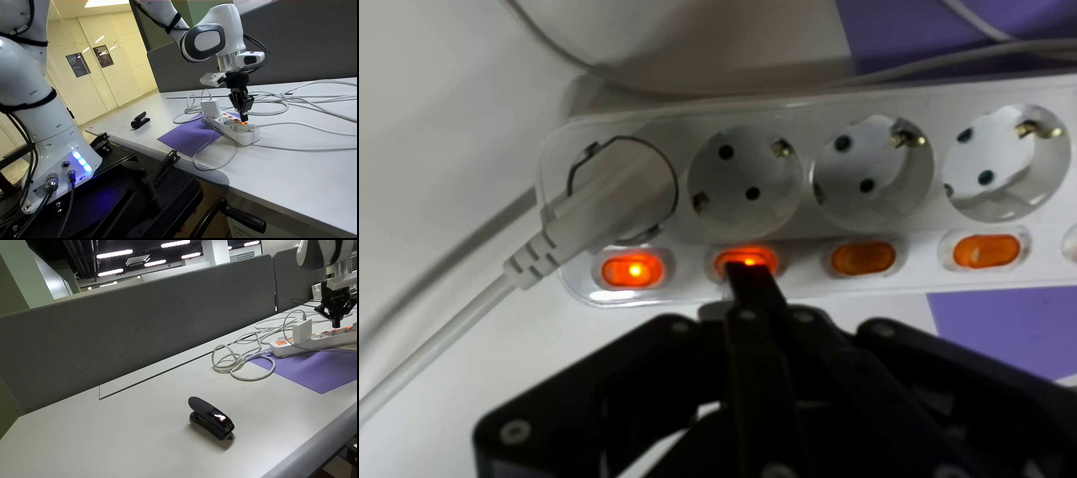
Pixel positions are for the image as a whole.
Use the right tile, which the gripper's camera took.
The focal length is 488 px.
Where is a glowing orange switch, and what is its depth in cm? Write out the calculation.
Position in the image: (748, 252)
Edge pixels: (714, 261), (778, 260)
Span in the image = √((778 - 714)² + (261 - 260)²) = 64 px
Physical span ≈ 2.3 cm
Distance from the camera = focal length × physical span / span in the image = 488 × 2.3 / 64 = 17.5 cm
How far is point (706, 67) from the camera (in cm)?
19.3
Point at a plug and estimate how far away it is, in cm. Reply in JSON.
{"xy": [614, 196], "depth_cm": 15.5}
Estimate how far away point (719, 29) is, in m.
0.189
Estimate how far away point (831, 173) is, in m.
0.180
